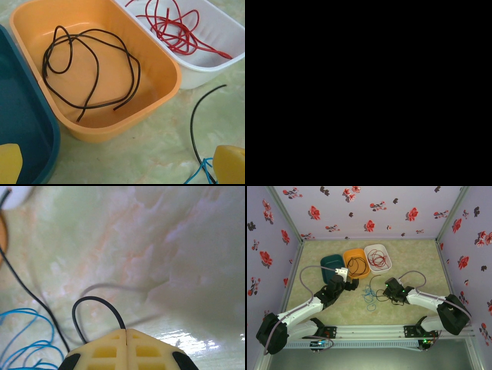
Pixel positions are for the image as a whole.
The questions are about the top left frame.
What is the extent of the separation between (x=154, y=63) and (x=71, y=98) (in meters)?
0.129

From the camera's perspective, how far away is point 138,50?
11.84 inches

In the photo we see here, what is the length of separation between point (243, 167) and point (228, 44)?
31.8 cm

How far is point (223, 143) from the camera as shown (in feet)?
0.888

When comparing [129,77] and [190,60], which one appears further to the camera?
[190,60]

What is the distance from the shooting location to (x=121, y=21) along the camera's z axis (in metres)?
0.308

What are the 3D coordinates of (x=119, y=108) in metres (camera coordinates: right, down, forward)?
(-0.005, 0.022, 0.273)

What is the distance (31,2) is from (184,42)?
0.900ft

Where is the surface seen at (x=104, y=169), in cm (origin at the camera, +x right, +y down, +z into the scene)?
(-2.2, 9.1, 23.1)

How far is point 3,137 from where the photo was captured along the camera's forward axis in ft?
0.752

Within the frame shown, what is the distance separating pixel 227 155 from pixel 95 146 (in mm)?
180

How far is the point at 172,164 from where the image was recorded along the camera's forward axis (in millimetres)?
245

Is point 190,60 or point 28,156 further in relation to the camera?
point 190,60

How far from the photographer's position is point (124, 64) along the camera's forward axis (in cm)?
31.7

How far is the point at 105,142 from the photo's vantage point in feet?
0.816

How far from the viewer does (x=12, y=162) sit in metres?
0.088

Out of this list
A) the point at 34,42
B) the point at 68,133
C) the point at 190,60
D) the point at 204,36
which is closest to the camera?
the point at 68,133
